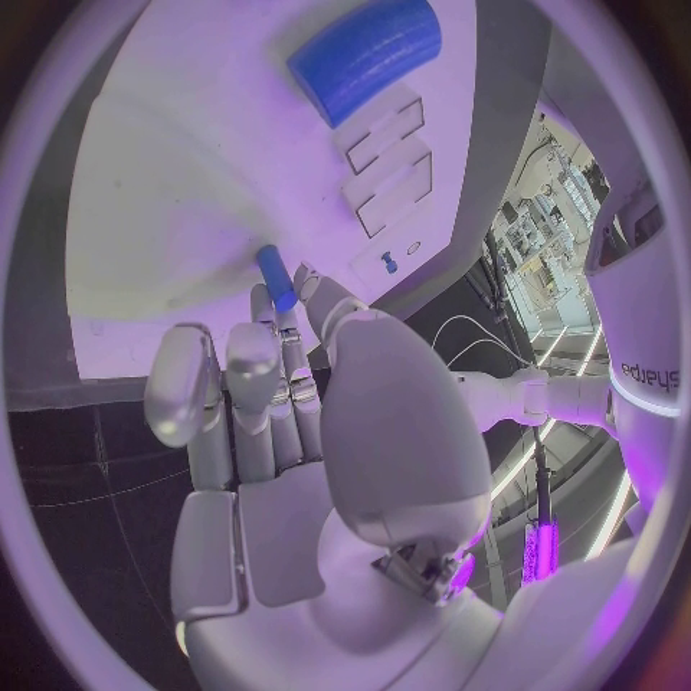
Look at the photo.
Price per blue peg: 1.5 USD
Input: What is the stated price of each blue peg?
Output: 1.5 USD
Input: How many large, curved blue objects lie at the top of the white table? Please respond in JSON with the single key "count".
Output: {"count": 1}
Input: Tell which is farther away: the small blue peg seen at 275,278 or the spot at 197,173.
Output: The small blue peg seen at 275,278.
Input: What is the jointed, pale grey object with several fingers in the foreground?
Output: A robotic hand
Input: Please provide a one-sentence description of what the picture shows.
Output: A robotic hand holds a small blue cylinder at its fingertips near a white table on which other blue objects rest, with purple-tinted lighting and a cluttered area in the background.
